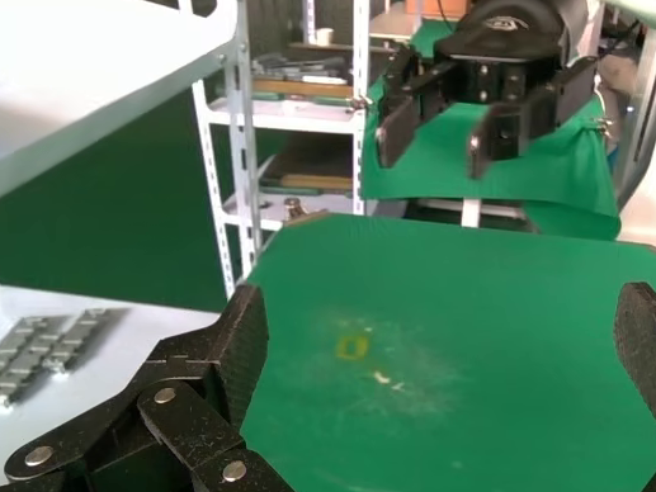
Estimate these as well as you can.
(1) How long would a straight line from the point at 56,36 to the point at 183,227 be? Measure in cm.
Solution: About 174.7 cm.
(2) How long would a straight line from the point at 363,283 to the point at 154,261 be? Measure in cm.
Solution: About 153.5 cm.
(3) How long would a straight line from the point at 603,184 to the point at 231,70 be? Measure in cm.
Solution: About 97.7 cm.
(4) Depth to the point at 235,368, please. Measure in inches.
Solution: The depth is 5.1 in.
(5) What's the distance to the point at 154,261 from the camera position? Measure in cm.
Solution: About 206.8 cm from the camera.
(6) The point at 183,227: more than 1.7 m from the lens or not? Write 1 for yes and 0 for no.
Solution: 1
